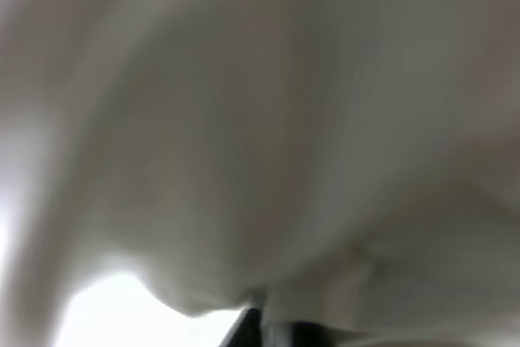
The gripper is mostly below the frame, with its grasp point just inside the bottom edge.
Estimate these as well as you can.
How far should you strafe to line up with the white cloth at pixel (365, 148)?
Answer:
2.0 cm to the right
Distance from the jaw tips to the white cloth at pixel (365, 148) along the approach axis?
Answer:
1.1 cm
